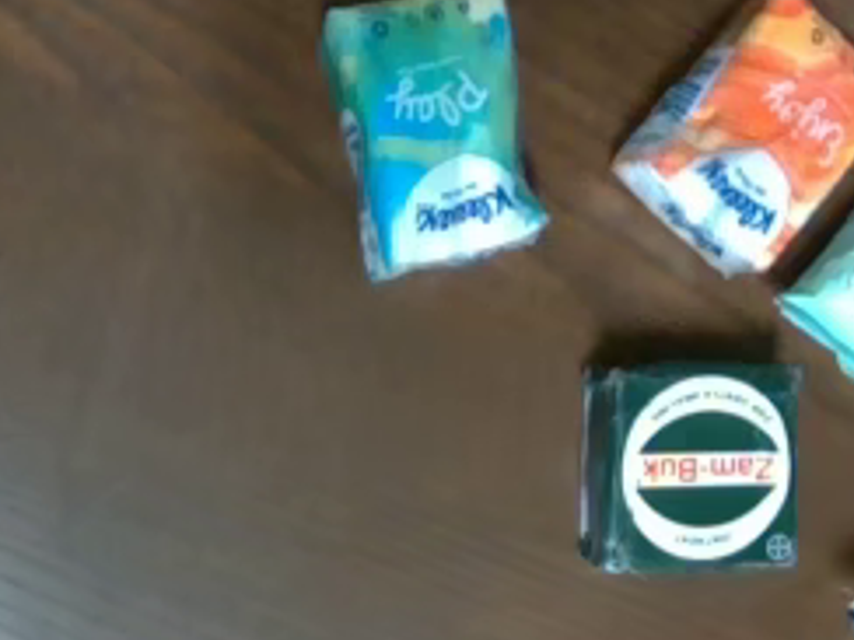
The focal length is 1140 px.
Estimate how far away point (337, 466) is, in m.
0.347
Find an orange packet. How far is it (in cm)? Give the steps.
Pixel: (750, 138)
Opposite edges: (677, 228), (838, 35)
Size in pixels = √((838 − 677)² + (228 − 35)²) = 251 px
Real size ≈ 7.4 cm
Depth = focal length × real size / size in pixels = 1140 × 7.4 / 251 = 33.6 cm
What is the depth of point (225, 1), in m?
0.332
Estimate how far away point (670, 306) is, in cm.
36.3
